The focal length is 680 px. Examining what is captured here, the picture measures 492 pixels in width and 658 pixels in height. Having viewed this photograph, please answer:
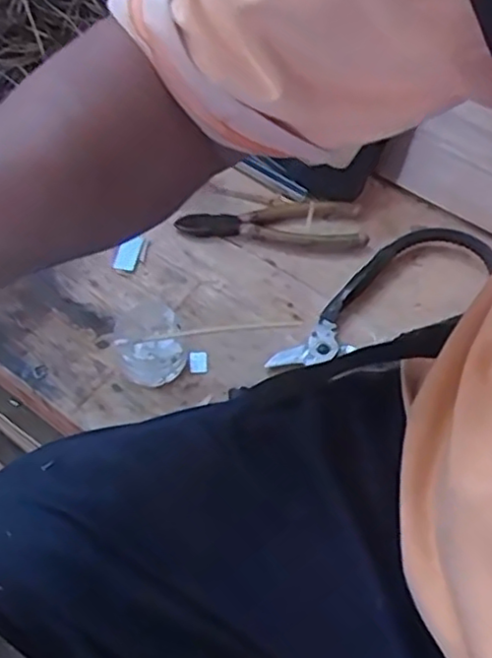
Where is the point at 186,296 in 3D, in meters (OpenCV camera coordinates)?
(-0.051, -0.028, 0.576)

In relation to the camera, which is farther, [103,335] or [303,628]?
[103,335]

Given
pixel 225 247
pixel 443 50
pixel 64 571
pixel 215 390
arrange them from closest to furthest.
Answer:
pixel 443 50
pixel 64 571
pixel 215 390
pixel 225 247

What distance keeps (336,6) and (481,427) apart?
0.174 m

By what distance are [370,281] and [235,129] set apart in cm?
29.3

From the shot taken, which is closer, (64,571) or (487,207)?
(64,571)

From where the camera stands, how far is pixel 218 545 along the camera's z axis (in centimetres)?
36.8

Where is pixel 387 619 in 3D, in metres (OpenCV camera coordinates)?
(0.075, 0.154, 0.360)

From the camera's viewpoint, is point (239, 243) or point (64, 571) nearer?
point (64, 571)

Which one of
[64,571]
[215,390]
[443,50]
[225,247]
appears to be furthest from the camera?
[225,247]

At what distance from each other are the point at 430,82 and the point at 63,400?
0.347 metres

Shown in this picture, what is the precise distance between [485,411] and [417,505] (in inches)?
2.61

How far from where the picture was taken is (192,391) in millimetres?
524

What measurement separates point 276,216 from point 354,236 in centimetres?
7.4

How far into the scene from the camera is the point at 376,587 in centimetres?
36.2

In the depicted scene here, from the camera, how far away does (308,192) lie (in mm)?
642

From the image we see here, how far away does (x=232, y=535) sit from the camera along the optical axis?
368mm

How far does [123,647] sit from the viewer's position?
0.365 metres

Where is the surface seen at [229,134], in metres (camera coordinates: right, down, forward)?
(-0.008, -0.092, 0.321)

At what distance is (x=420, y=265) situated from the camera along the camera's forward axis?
612mm

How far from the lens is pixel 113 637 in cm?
36.4

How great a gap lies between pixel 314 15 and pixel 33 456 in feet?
0.948

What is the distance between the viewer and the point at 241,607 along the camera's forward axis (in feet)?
1.211
